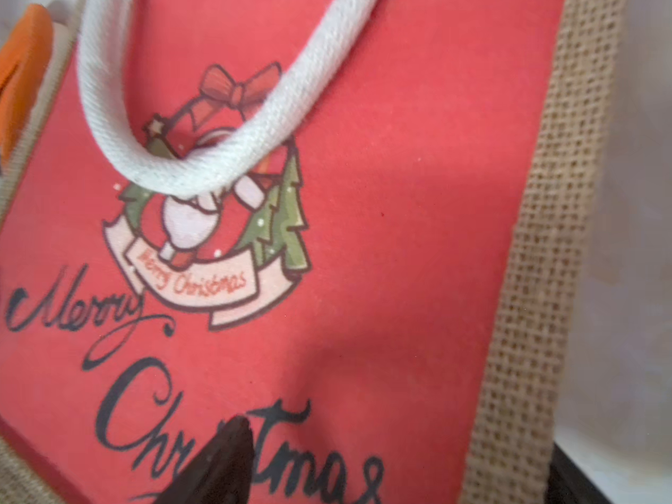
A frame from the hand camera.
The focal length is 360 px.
Along the gripper frame's vertical axis, how far is the white handle from where the gripper points? Report lengths in centimetres. 5.0 cm up.
In which direction and by how much should the end effector translate sideways to align with the canvas bag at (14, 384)? Report lengths in centimetres. Should be 16.7 cm to the left.
How far is the white handle laterally from where the fingertips are? Report lengths in centimetres. That's 6.0 cm to the left.
